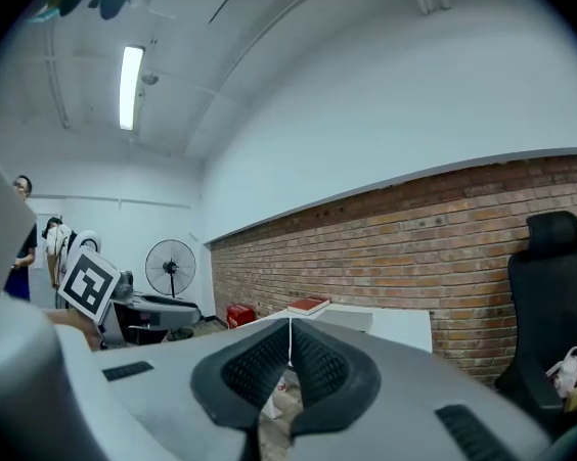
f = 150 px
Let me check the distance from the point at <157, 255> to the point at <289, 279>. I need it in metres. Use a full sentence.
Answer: The distance separating the point at <157, 255> and the point at <289, 279> is roughly 1.83 m.
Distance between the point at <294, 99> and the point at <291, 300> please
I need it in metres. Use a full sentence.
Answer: Measured point to point, the point at <294, 99> and the point at <291, 300> are 1.68 m apart.
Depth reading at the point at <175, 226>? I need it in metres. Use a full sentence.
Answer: Relative to the camera, the point at <175, 226> sits at a depth of 2.31 m.
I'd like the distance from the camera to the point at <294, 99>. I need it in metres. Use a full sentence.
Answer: Seen from the camera, the point at <294, 99> lies at a depth of 1.10 m.
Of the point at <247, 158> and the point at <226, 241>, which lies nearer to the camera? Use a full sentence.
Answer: When the point at <247, 158> and the point at <226, 241> are compared by distance to the camera, the closer is the point at <247, 158>.
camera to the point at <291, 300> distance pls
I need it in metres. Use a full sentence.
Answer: From the lens, the point at <291, 300> is about 1.17 m away.
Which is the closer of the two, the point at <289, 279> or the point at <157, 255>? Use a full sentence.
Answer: From the camera's viewpoint, the closer of the point at <289, 279> and the point at <157, 255> is the point at <289, 279>.
